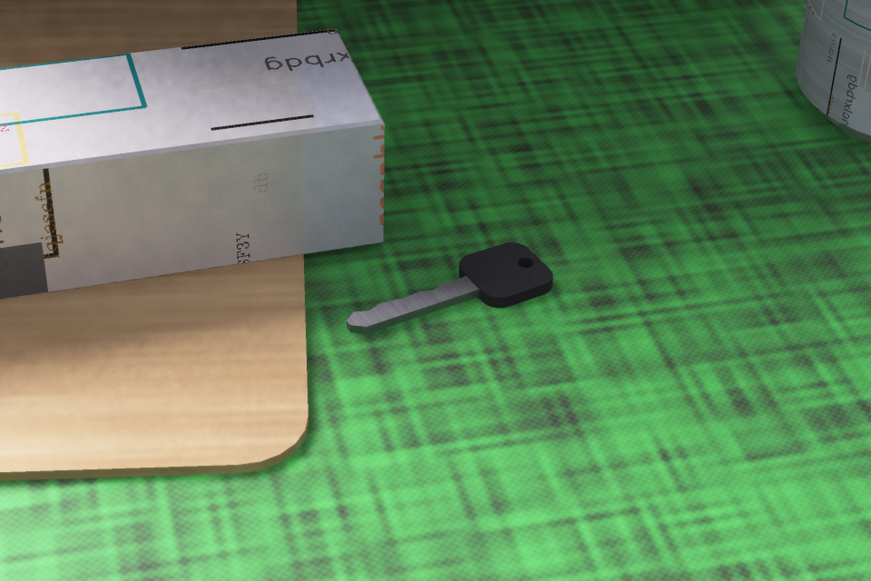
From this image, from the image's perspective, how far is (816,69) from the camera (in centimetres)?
49.2

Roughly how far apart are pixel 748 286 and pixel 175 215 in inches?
5.46

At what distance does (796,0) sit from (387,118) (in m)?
0.145

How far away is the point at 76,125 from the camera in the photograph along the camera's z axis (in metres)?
0.418

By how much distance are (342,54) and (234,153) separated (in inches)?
1.85

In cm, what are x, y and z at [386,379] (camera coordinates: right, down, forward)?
(-1.1, 2.0, 40.8)

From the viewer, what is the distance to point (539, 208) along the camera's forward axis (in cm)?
46.4

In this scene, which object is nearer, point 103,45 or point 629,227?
point 629,227

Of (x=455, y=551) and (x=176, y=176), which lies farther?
(x=176, y=176)

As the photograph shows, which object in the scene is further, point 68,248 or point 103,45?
point 103,45

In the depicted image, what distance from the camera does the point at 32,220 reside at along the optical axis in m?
0.412

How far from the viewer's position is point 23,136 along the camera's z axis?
41.4cm

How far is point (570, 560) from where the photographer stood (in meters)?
0.364

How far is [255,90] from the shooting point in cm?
43.3

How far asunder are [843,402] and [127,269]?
0.169m

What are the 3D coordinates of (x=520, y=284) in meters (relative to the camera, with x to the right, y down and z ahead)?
(0.020, -0.001, 0.432)

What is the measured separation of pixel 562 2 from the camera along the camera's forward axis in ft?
1.817

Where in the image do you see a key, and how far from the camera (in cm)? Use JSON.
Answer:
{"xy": [479, 278], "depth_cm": 43.4}
